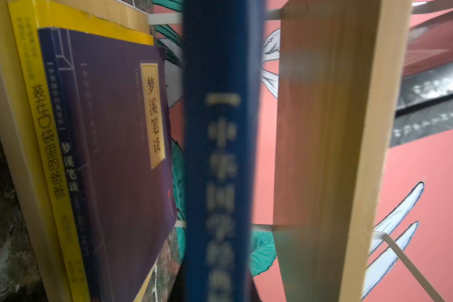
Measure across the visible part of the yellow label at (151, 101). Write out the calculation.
Physical size ≈ 9.1 cm
Opposite edges: (148, 63), (158, 163)
Apparent size = √((158 - 148)² + (163 - 63)²) = 100 px
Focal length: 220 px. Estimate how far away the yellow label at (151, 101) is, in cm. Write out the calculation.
Depth = focal length × physical size / apparent size = 220 × 9.1 / 100 = 20.0 cm
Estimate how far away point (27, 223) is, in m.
0.126
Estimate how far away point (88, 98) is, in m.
0.129
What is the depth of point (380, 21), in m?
0.083
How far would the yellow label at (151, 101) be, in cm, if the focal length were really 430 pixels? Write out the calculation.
Depth = focal length × physical size / apparent size = 430 × 9.1 / 100 = 39.1 cm
